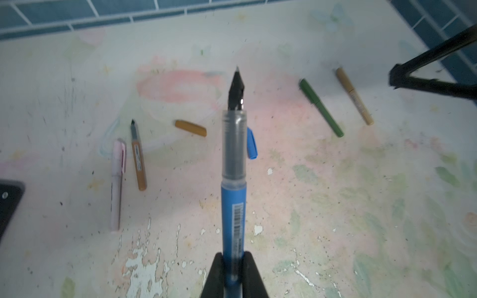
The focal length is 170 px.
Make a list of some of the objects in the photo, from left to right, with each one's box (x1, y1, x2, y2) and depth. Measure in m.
1. pink pen: [110, 139, 126, 231], 0.270 m
2. brown pen: [131, 119, 147, 191], 0.280 m
3. blue pen cap: [247, 127, 258, 160], 0.298 m
4. green pen: [299, 78, 344, 137], 0.350 m
5. tan pen: [336, 67, 374, 125], 0.372 m
6. brown pen cap: [336, 67, 355, 92], 0.374 m

